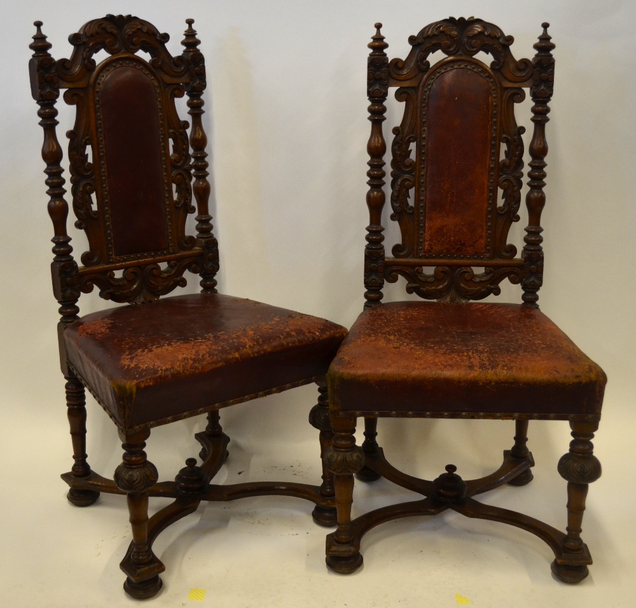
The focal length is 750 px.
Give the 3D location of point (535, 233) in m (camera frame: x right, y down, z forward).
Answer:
(0.66, -0.21, 2.27)

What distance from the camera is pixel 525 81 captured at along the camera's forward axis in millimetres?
2197

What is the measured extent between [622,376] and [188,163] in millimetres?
1677

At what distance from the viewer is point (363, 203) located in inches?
102

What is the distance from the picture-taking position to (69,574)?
2.03 meters

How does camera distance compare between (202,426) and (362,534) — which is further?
(202,426)

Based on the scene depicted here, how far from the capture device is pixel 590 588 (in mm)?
1937

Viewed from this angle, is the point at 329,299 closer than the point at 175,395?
No

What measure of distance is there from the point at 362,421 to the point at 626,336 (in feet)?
3.26

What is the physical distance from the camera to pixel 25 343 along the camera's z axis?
2.78m

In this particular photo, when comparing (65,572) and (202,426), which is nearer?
(65,572)

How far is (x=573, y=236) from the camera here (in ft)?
8.38

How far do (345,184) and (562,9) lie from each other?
0.88 meters

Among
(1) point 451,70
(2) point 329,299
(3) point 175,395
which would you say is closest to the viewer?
(3) point 175,395

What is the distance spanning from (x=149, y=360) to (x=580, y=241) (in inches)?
60.8

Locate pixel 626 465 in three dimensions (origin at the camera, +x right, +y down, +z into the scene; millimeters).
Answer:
(1033, 543, 2518)

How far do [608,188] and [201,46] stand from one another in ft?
4.73

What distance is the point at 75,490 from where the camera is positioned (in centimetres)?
238

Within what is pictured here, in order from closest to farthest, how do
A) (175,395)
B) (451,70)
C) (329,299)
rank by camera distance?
(175,395) → (451,70) → (329,299)

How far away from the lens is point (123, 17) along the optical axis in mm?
2162

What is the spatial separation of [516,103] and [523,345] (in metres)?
0.94

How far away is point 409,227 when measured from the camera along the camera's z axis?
7.57 feet

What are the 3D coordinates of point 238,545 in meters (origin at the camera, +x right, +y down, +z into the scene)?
(-0.23, 0.69, 2.15)
